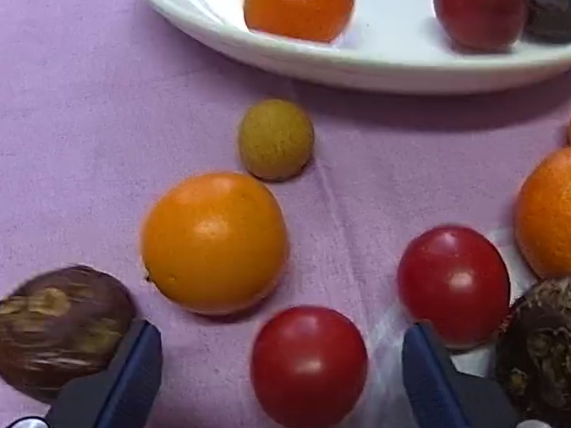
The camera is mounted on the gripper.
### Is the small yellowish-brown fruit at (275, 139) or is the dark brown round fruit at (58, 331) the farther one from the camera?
The small yellowish-brown fruit.

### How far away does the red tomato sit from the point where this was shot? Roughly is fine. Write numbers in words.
Eleven centimetres.

